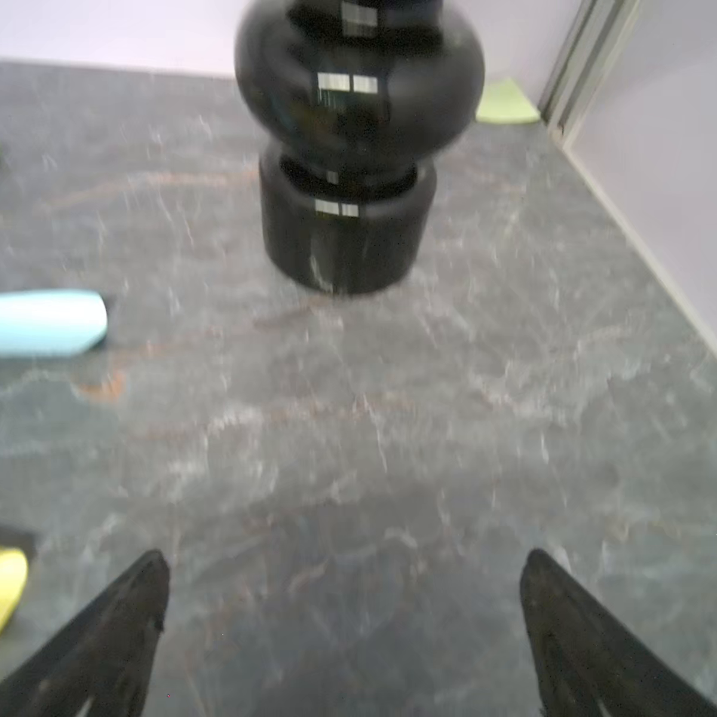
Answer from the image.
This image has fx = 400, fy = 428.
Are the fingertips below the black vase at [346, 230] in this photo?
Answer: yes
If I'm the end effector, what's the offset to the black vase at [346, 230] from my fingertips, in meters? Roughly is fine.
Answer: right: 0.00, up: 0.05, forward: 0.12
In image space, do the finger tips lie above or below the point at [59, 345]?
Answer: below
